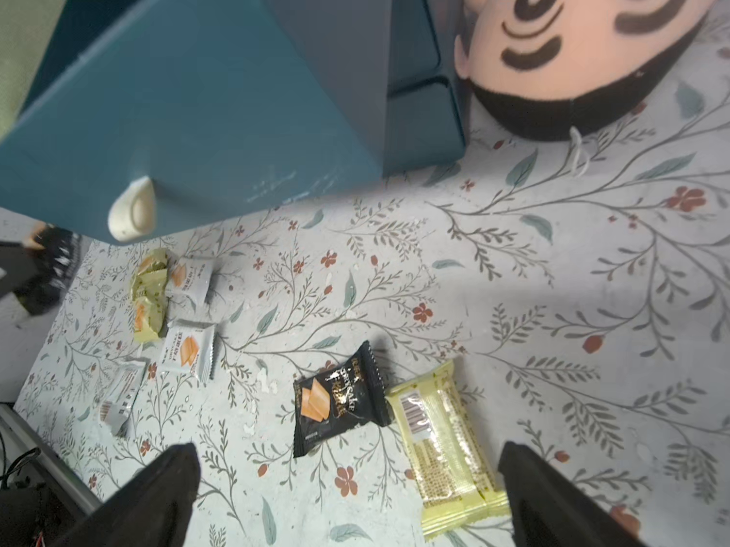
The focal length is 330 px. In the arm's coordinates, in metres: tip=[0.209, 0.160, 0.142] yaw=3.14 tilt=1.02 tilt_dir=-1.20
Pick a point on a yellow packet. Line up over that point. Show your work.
Yellow packet: at (454, 476)
Where the gripper would land: (457, 458)
Gap right in the image ≈ -0.004 m
Gap up in the image ≈ -0.009 m
Image right, in the arm's axes = (cos(yaw), sin(yaw)) = (cos(3.14), sin(3.14)) = (-1.000, 0.002)
Image up, in the arm's axes = (-sin(yaw), cos(yaw)) = (-0.002, -1.000)
Move = gap right × image right + gap up × image up = -0.004 × (-1.000, 0.002) + (-0.009) × (-0.002, -1.000) = (0.004, 0.009) m
Goal = tip + move = (0.209, 0.160) + (0.004, 0.009) = (0.213, 0.169) m
Distance to move = √(0.004² + 0.009²) = 0.010 m
Lined up to begin with (within 0.02 m)? 0.010 < 0.02, so yes
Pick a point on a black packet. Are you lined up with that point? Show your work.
Black packet: at (350, 383)
Where the gripper would land: (457, 458)
Gap right in the image ≈ -0.068 m
Gap up in the image ≈ 0.044 m
Image right, in the arm's axes = (cos(yaw), sin(yaw)) = (cos(3.14), sin(3.14)) = (-1.000, 0.002)
Image up, in the arm's axes = (-sin(yaw), cos(yaw)) = (-0.002, -1.000)
Move = gap right × image right + gap up × image up = -0.068 × (-1.000, 0.002) + 0.044 × (-0.002, -1.000) = (0.068, -0.044) m
Goal = tip + move = (0.209, 0.160) + (0.068, -0.044) = (0.277, 0.116) m
Distance to move = √(0.068² + (-0.044)²) = 0.081 m
Lined up (within 0.02 m)? 0.081 ≥ 0.02, so no
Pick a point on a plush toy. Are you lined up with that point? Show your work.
Plush toy: at (567, 58)
Where the gripper would land: (457, 458)
Gap right in the image ≈ 0.100 m
Gap up in the image ≈ 0.183 m
Image right, in the arm's axes = (cos(yaw), sin(yaw)) = (cos(3.14), sin(3.14)) = (-1.000, 0.002)
Image up, in the arm's axes = (-sin(yaw), cos(yaw)) = (-0.002, -1.000)
Move = gap right × image right + gap up × image up = 0.100 × (-1.000, 0.002) + 0.183 × (-0.002, -1.000) = (-0.100, -0.183) m
Goal = tip + move = (0.209, 0.160) + (-0.100, -0.183) = (0.109, -0.023) m
Distance to move = √((-0.100)² + (-0.183)²) = 0.209 m
Lined up (within 0.02 m)? 0.209 ≥ 0.02, so no
